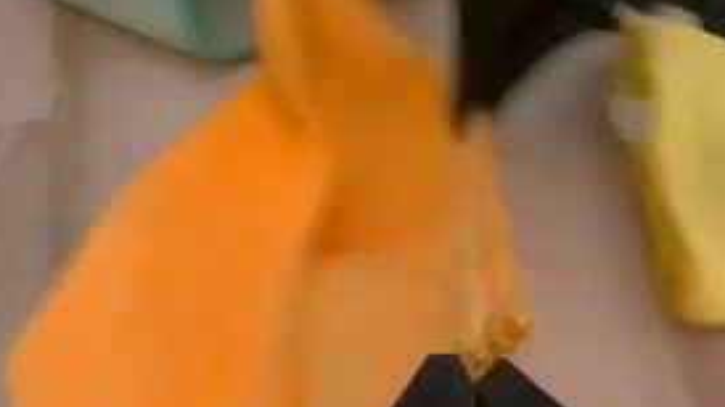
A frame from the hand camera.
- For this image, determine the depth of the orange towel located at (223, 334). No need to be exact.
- 0.32 metres
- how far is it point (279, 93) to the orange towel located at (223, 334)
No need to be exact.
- 0.11 metres
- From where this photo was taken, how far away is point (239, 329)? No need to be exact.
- 0.32 metres
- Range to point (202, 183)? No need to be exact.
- 0.34 metres
